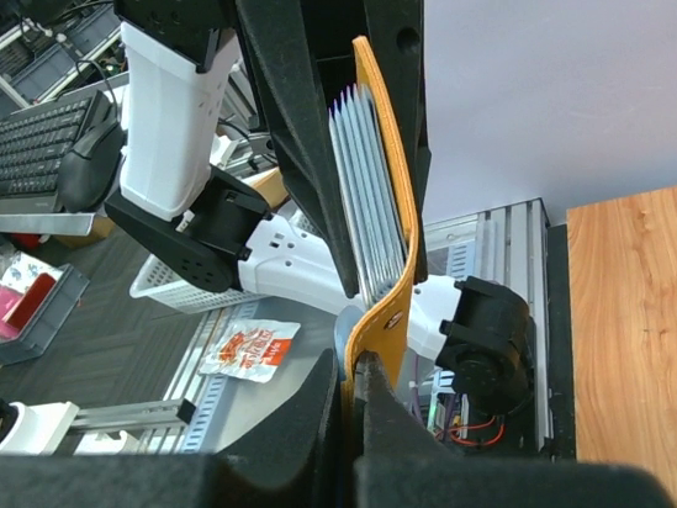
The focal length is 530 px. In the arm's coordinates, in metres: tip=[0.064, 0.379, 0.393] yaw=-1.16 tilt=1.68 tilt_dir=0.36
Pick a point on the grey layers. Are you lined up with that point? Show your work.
Grey layers: at (364, 196)
Where the gripper would land if lowered straight down: below the picture
Gap right in the picture ≈ 0.014 m
Gap up in the picture ≈ 0.040 m
Picture right, in the arm's axes = (cos(yaw), sin(yaw)) = (cos(-1.16), sin(-1.16)) = (0.399, -0.917)
Picture up, in the arm's axes = (-sin(yaw), cos(yaw)) = (0.917, 0.399)
Move = gap right × picture right + gap up × picture up = 0.014 × (0.399, -0.917) + 0.040 × (0.917, 0.399) = (0.042, 0.003) m
New position = tip + move = (0.064, 0.379) + (0.042, 0.003) = (0.106, 0.382) m
Length of the move = √(0.042² + 0.003²) = 0.042 m
Lined up (within 0.02 m)? 0.042 ≥ 0.02, so no
